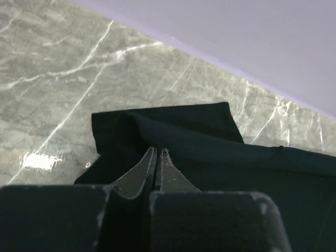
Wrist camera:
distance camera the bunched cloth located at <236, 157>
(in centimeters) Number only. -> 27.5
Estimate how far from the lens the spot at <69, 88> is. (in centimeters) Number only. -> 22.1
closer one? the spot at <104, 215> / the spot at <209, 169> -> spot at <104, 215>
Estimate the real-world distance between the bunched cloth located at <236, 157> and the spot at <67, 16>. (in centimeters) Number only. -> 27.0
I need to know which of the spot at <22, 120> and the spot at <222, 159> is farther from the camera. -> spot at <222, 159>
